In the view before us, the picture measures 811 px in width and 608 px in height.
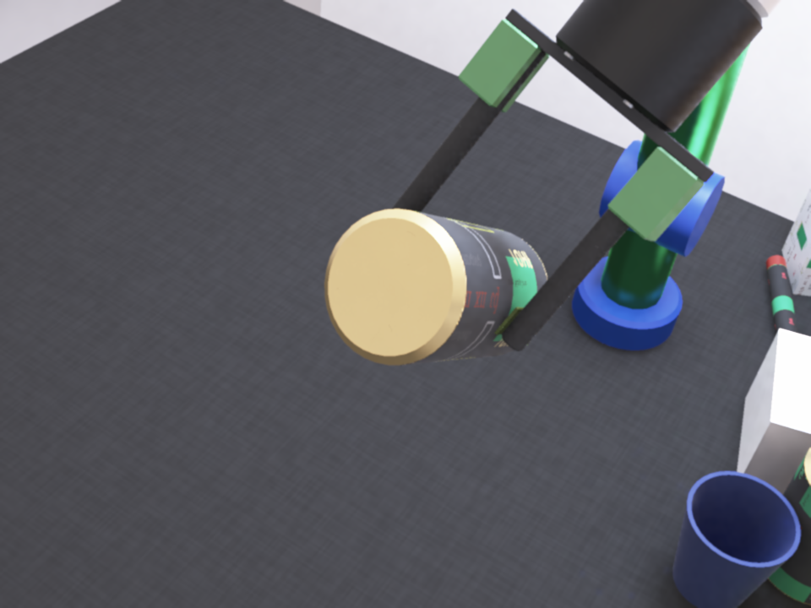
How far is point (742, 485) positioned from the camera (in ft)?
2.488

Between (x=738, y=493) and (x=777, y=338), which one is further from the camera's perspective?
(x=777, y=338)

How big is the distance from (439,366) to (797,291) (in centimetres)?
36.3

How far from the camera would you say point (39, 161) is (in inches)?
41.34

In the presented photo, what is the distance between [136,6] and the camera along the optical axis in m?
1.274

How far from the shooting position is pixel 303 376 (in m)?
0.886

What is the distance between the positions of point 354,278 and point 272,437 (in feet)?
1.330

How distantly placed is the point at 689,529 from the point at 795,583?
104 mm

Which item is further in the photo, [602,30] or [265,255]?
[265,255]

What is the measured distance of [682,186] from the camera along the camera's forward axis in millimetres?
451

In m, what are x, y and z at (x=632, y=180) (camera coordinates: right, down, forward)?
(0.097, -0.053, 0.459)

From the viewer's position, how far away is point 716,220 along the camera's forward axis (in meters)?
1.087

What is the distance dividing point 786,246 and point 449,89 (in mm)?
406

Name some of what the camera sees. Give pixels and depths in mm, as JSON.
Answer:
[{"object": "marker", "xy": [781, 295], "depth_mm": 989}, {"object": "can", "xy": [427, 287], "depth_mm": 443}]

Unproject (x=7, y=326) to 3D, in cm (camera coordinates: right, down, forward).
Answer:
(-33.1, 1.9, 89.3)

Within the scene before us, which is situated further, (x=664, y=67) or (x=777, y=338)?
(x=777, y=338)

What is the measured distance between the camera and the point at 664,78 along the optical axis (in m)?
0.439

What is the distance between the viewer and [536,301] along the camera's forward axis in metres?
0.481
